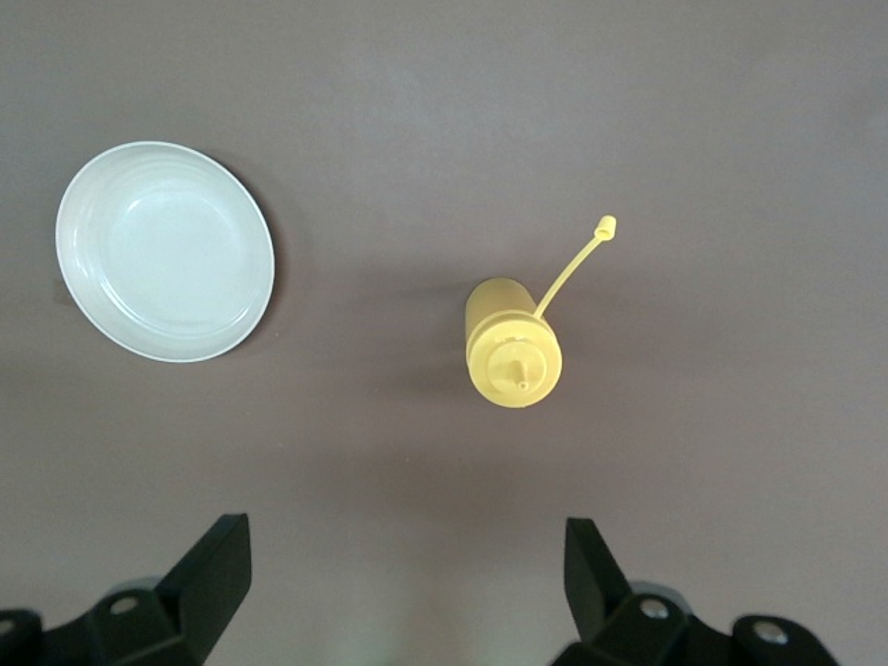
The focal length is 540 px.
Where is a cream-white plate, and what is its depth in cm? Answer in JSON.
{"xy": [164, 249], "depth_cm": 49.8}
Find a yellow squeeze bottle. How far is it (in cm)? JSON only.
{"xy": [514, 353], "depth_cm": 34.9}
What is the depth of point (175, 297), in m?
0.509
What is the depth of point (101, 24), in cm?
45.6
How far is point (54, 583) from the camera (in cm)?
60.9
